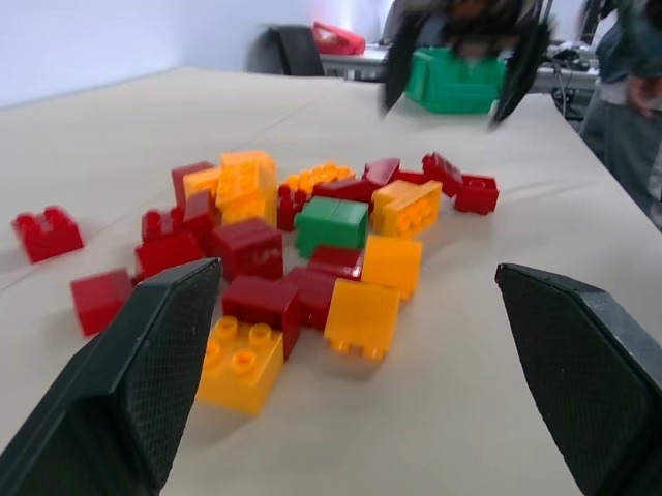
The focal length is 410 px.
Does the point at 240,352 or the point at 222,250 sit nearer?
the point at 240,352

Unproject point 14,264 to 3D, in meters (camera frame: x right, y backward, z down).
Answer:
(-0.200, -0.254, 0.010)

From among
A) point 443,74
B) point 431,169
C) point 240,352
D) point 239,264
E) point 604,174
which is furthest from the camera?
point 443,74

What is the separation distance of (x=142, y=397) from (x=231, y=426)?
0.11 m

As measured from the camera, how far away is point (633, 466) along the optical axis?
0.06 meters

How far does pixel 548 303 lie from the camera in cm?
8.0

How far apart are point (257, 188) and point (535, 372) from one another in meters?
0.22

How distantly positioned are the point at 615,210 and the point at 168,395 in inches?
15.38

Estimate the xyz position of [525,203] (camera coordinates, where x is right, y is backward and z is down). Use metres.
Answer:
(0.169, -0.352, -0.040)

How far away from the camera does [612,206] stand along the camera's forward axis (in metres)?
0.35

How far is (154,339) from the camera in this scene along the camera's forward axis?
6.5 centimetres

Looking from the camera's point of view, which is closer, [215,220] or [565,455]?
[565,455]

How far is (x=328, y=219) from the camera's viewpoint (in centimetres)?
25.3

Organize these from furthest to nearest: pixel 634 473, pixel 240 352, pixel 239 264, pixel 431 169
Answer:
pixel 431 169
pixel 239 264
pixel 240 352
pixel 634 473

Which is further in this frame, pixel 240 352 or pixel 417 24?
pixel 417 24

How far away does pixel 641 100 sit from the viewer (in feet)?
2.79

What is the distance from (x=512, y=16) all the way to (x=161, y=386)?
0.30m

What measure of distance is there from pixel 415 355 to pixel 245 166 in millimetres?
178

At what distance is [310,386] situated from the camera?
0.18 m

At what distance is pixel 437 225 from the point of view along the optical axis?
1.020 feet

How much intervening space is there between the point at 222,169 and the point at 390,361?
0.613 feet

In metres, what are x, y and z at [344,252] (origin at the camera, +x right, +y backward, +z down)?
(0.008, -0.247, 0.002)

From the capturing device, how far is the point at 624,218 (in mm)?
330
